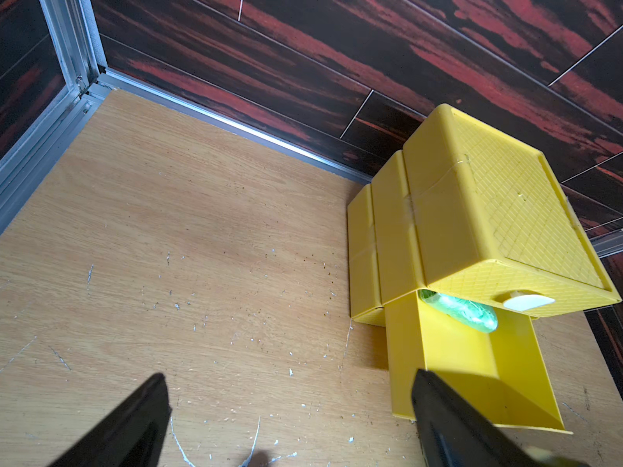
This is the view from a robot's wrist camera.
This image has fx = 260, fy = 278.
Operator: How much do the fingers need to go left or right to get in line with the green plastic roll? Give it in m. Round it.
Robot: 0.25 to the right
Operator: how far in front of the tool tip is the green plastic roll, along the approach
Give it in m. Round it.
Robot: 0.20
